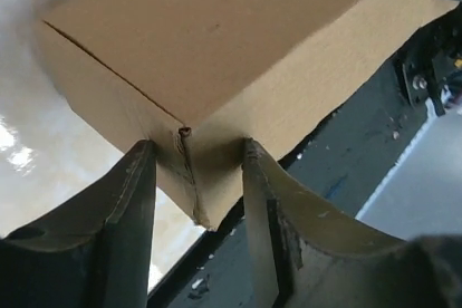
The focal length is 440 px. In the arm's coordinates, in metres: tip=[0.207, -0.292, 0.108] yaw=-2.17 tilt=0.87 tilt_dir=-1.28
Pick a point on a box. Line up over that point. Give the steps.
Box: pixel (234, 36)
Going straight down, the gripper lands at: (200, 151)
Offset right in the picture: about 0.016 m
Offset up in the picture: about 0.039 m
Picture right, in the arm's axes = (cos(yaw), sin(yaw)) = (cos(-2.17), sin(-2.17)) = (-0.564, -0.826)
Picture up, in the arm's axes = (-sin(yaw), cos(yaw)) = (0.826, -0.564)
Move = offset right * picture right + offset up * picture up = 0.016 * (-0.564, -0.826) + 0.039 * (0.826, -0.564) = (0.023, -0.035) m
Target = tip + move = (0.207, -0.292) + (0.023, -0.035) = (0.230, -0.327) m
Distance to move = sqrt(0.023^2 + (-0.035)^2) = 0.042 m
Lined up already (within 0.02 m)? 0.042 >= 0.02, so no
